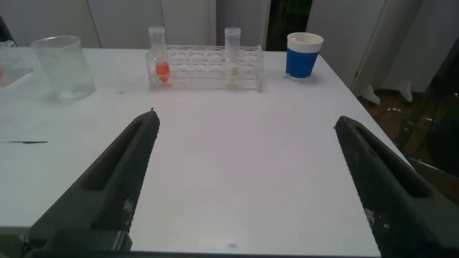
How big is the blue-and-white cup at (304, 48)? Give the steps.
Real span ≈ 10.4 cm
Edges: (303, 78), (305, 32)
Apparent span = √((305 - 303)² + (78 - 32)²) = 46 px
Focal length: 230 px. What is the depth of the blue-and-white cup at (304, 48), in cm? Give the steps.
Depth = focal length · real span / apparent span = 230 · 10.4 / 46 = 52.0 cm
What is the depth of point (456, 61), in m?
0.860
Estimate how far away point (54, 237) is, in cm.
6.0
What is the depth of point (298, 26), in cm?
252.7
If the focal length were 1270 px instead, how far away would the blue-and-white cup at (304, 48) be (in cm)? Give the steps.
Depth = focal length · real span / apparent span = 1270 · 10.4 / 46 = 287.1 cm
